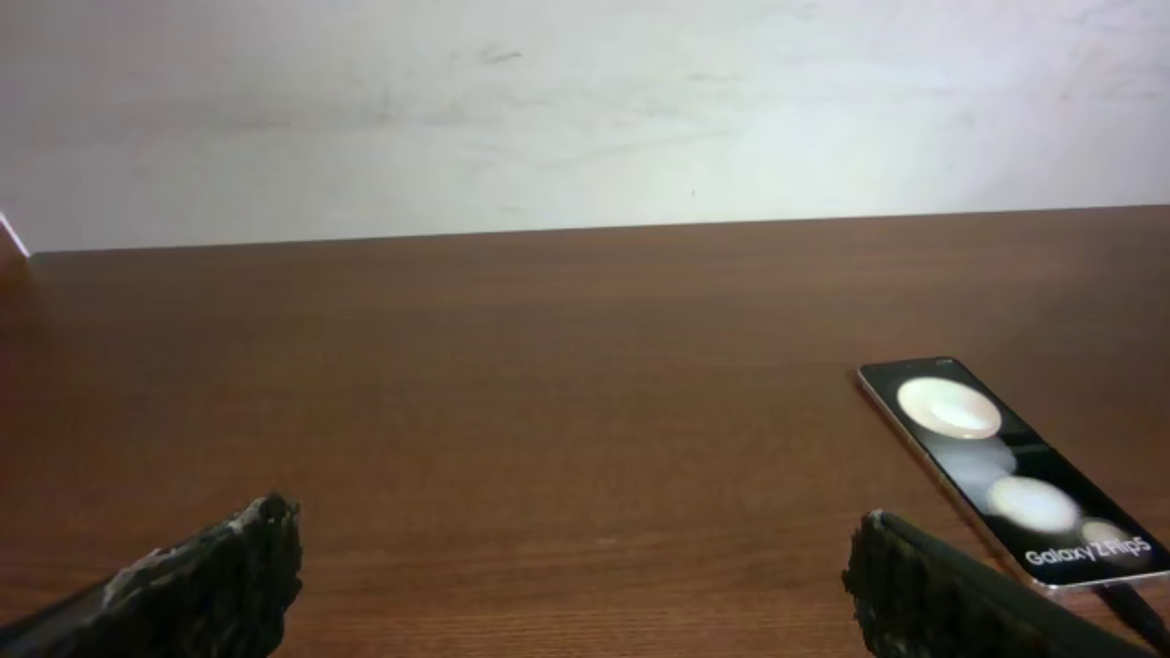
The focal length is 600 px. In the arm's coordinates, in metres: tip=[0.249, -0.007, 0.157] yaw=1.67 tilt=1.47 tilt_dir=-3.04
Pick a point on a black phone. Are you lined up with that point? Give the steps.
Black phone: pixel (1079, 545)
Where the gripper would land if lowered straight down: below the picture
Offset right in the picture ≈ 0.226 m
Offset up in the picture ≈ 0.118 m
Picture right, in the arm's axes = (cos(yaw), sin(yaw)) = (cos(1.67), sin(1.67)) = (-0.099, 0.995)
Picture up, in the arm's axes = (-sin(yaw), cos(yaw)) = (-0.995, -0.099)
Move = offset right * picture right + offset up * picture up = 0.226 * (-0.099, 0.995) + 0.118 * (-0.995, -0.099) = (-0.140, 0.213) m
New position = tip + move = (0.249, -0.007) + (-0.140, 0.213) = (0.109, 0.206) m
Length of the move = sqrt((-0.140)^2 + 0.213^2) = 0.255 m
Lined up (within 0.02 m)? 0.255 >= 0.02, so no
